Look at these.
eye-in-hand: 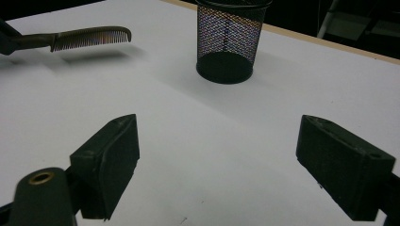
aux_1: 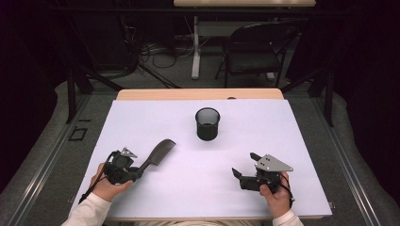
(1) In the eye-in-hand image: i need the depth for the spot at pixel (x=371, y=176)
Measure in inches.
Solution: 2.5 inches
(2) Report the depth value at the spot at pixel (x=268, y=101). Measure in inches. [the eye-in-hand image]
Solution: 9.9 inches
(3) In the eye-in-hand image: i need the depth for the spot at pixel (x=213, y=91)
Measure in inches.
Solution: 10.3 inches
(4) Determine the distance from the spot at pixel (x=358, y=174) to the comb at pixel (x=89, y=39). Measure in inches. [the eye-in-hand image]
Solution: 13.2 inches
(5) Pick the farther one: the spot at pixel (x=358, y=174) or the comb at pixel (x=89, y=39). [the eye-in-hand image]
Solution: the comb at pixel (x=89, y=39)
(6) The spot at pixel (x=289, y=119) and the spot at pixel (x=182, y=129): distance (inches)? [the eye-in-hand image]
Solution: 4.7 inches
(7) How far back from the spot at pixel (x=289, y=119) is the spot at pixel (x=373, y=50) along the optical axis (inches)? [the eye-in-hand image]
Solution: 24.4 inches
